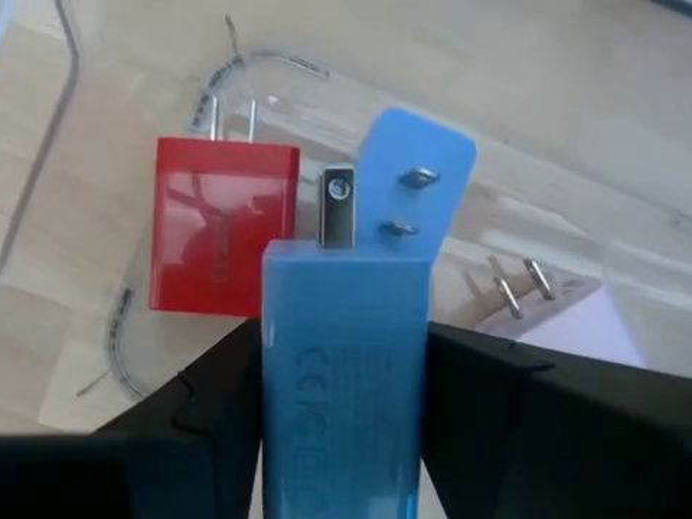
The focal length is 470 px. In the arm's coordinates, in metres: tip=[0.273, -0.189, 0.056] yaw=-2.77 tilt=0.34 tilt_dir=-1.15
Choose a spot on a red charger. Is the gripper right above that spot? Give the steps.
Red charger: pixel (225, 192)
Spot straight below the gripper: (334, 337)
Offset right in the picture ~ -0.032 m
Offset up in the picture ~ 0.037 m
Picture right, in the arm's axes = (cos(yaw), sin(yaw)) = (cos(-2.77), sin(-2.77)) = (-0.932, -0.363)
Picture up, in the arm's axes = (-sin(yaw), cos(yaw)) = (0.363, -0.932)
Move = offset right * picture right + offset up * picture up = -0.032 * (-0.932, -0.363) + 0.037 * (0.363, -0.932) = (0.043, -0.023) m
Target = tip + move = (0.273, -0.189) + (0.043, -0.023) = (0.316, -0.212) m
Length of the move = sqrt(0.043**2 + (-0.023)**2) = 0.049 m
Lined up (within 0.02 m)? 0.049 >= 0.02, so no
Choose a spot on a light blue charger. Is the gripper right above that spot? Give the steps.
Light blue charger: pixel (343, 296)
Spot straight below the gripper: (334, 337)
Offset right in the picture ~ -0.002 m
Offset up in the picture ~ 0.012 m
Picture right, in the arm's axes = (cos(yaw), sin(yaw)) = (cos(-2.77), sin(-2.77)) = (-0.932, -0.363)
Picture up, in the arm's axes = (-sin(yaw), cos(yaw)) = (0.363, -0.932)
Move = offset right * picture right + offset up * picture up = -0.002 * (-0.932, -0.363) + 0.012 * (0.363, -0.932) = (0.006, -0.010) m
Target = tip + move = (0.273, -0.189) + (0.006, -0.010) = (0.279, -0.199) m
Length of the move = sqrt(0.006**2 + (-0.010)**2) = 0.012 m
Lined up (within 0.02 m)? 0.012 < 0.02, so yes
